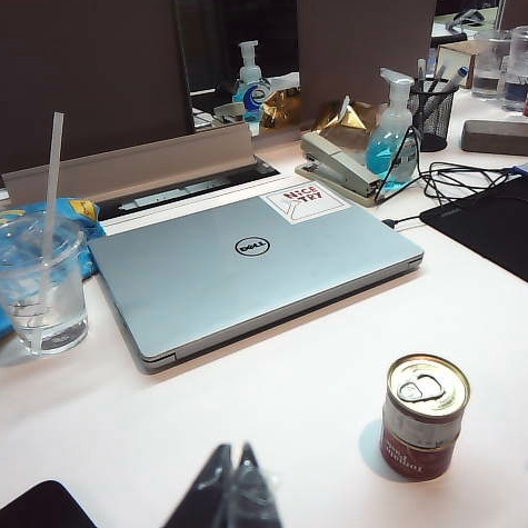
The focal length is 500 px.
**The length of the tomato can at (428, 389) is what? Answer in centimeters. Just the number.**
8.6

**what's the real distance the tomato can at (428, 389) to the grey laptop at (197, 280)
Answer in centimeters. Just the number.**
27.1

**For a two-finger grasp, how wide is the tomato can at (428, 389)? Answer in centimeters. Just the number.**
5.0

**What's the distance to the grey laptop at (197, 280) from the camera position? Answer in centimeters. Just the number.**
52.3

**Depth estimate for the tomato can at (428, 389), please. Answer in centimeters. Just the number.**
33.7

